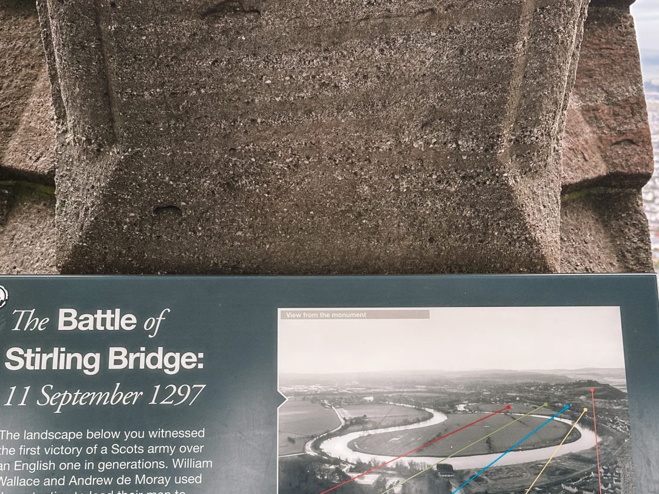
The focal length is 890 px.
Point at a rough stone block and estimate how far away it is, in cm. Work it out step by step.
Position in the image: (308, 98)
Endpoints: (63, 98), (561, 98)
Span in the image = 561 - 63 = 498 px
Real span: about 44.5 cm
Depth = focal length * real span / span in the image = 890 * 44.5 / 498 = 79.5 cm
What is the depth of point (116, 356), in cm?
77.6
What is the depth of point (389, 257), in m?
0.847
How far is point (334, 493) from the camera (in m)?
0.758
